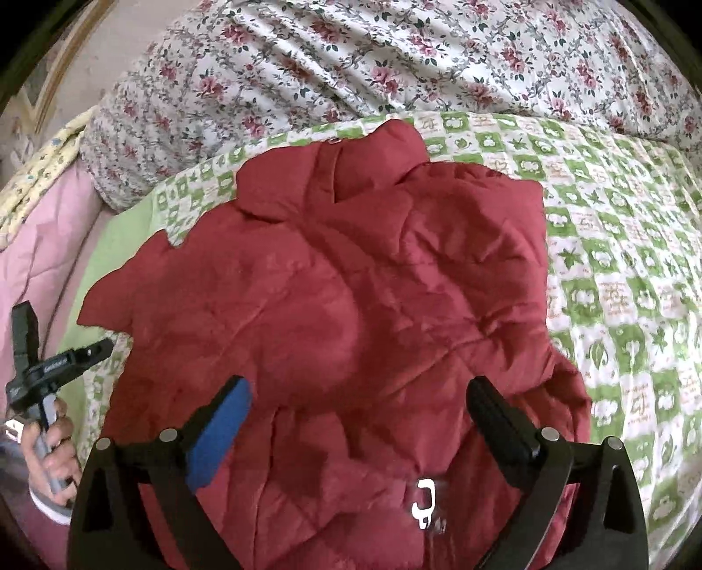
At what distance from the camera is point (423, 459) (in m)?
0.131

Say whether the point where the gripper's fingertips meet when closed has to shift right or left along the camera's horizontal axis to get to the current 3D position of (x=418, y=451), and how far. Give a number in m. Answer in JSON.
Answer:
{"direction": "right", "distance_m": 0.034}

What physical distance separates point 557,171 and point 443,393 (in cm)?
31.7

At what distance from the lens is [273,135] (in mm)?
388

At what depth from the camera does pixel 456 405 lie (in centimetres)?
14.1

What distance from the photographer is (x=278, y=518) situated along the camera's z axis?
13.4cm

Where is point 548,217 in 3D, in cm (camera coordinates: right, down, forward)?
(20.3, -8.8, 22.3)

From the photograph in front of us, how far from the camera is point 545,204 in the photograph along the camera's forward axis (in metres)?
0.232

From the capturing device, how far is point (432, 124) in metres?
0.322

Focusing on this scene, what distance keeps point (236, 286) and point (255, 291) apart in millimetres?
21

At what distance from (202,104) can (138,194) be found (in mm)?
361

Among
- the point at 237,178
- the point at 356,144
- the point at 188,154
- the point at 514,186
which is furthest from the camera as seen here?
the point at 188,154

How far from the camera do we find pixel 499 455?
7.1 centimetres

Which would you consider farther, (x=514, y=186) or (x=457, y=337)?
(x=514, y=186)

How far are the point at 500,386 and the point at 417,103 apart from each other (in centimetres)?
40.4

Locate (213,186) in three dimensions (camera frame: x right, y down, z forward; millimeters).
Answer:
(-274, -219, 432)

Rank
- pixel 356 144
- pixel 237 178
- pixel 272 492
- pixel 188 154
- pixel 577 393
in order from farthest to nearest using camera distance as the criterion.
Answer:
pixel 188 154
pixel 237 178
pixel 356 144
pixel 272 492
pixel 577 393

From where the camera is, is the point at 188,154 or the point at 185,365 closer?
the point at 185,365

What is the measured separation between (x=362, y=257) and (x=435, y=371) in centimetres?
9.8

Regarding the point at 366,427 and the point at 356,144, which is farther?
the point at 356,144

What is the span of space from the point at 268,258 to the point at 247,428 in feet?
0.448

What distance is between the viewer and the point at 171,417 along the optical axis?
196 mm

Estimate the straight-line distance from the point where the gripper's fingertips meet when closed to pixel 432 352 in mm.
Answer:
49

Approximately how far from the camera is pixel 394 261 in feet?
0.611

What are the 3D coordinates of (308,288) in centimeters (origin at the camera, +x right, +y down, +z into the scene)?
(-3.5, -0.9, 19.5)

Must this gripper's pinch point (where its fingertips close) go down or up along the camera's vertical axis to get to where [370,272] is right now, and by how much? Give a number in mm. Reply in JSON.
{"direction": "up", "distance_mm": 57}

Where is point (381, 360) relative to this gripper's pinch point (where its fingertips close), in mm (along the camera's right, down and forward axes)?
(14, -1, 29)
